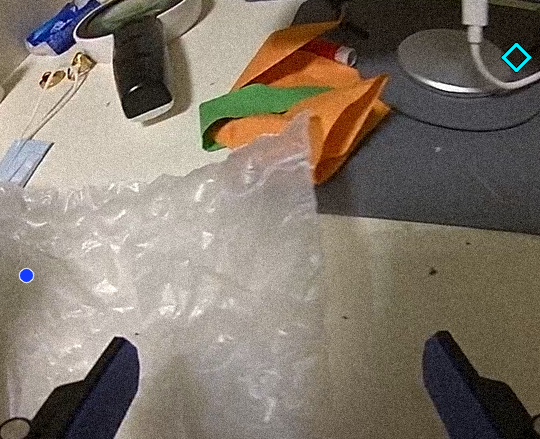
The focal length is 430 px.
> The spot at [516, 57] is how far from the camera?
About 20.2cm
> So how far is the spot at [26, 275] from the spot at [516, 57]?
About 28.3cm
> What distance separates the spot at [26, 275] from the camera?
About 17.2cm
